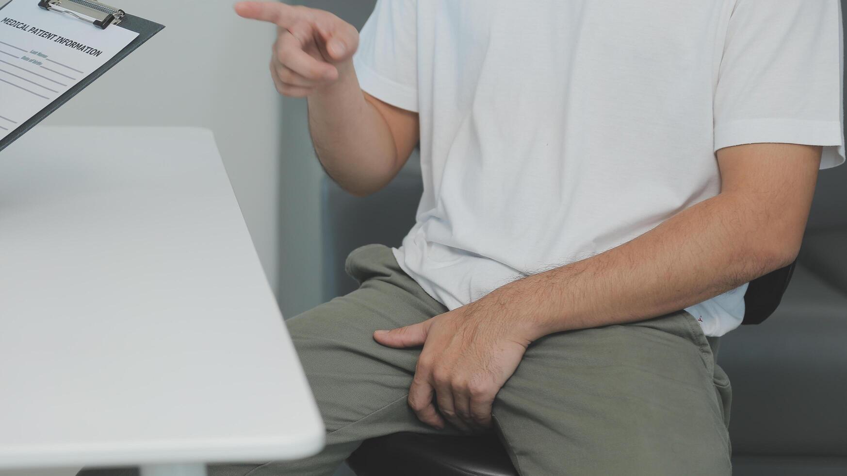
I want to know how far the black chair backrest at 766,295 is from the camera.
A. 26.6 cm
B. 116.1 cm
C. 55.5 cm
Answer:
B.
